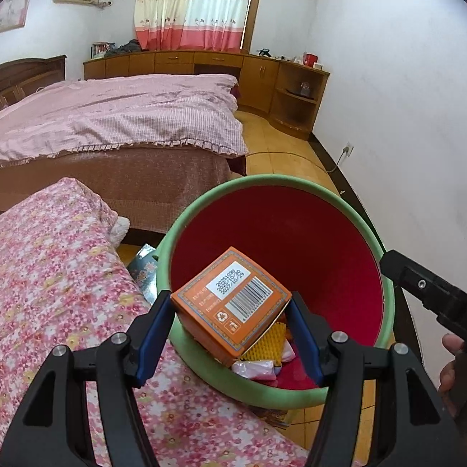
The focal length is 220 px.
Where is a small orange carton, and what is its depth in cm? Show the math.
Location: (232, 302)
Opposite edges: (199, 273), (262, 334)
Span in the image = sqrt((262 - 199)**2 + (334 - 273)**2) = 88 px
Physical span ~ 4.2 cm
Distance = focal length * physical span / span in the image = 220 * 4.2 / 88 = 10.5 cm
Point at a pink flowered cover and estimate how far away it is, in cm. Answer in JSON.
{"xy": [70, 278], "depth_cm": 16.2}
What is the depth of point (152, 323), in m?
0.085
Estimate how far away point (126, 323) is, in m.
0.147
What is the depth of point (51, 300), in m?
0.143
